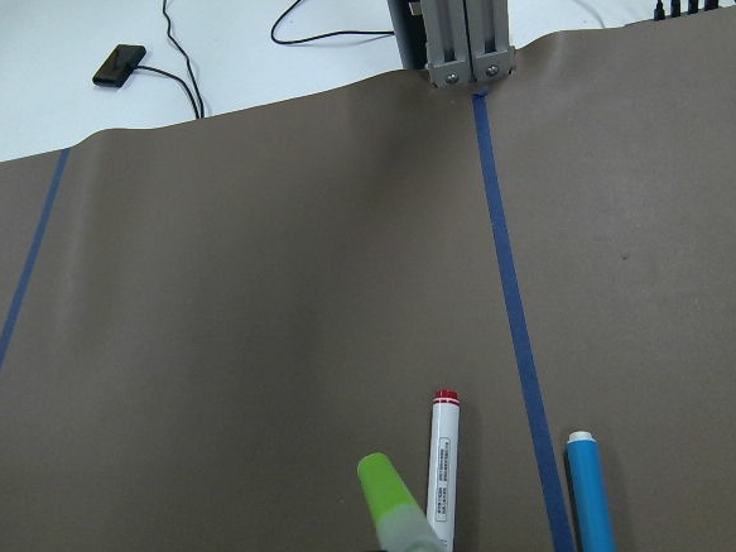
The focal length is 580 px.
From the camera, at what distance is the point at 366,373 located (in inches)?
14.94

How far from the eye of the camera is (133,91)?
2.574 ft

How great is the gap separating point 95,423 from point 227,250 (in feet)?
0.512

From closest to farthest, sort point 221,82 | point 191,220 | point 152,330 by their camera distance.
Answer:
point 152,330
point 191,220
point 221,82

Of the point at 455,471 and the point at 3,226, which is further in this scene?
the point at 3,226

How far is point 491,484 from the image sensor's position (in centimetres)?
32.8

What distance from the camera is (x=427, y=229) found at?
424mm

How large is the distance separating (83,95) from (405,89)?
21.04 inches

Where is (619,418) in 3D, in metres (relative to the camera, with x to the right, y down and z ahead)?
(0.141, 0.080, 0.329)

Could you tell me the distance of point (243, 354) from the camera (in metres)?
0.409

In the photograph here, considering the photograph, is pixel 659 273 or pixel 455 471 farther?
pixel 659 273

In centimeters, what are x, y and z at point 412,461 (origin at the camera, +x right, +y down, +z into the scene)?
(2.6, 10.9, 34.5)

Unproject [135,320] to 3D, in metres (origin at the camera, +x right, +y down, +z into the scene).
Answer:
(-0.178, 0.034, 0.446)

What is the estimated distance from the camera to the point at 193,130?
54.2 centimetres

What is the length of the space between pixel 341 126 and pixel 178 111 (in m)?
0.334

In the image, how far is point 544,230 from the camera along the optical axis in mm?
401

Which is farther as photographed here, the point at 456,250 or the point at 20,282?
the point at 20,282

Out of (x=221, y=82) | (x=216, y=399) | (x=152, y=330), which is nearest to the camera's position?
(x=216, y=399)

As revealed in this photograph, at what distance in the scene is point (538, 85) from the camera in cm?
46.8

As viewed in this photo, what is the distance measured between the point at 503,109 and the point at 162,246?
0.298m

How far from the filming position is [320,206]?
1.508 ft

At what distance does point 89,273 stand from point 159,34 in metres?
0.505

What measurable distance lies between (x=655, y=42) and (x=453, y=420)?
0.346 meters
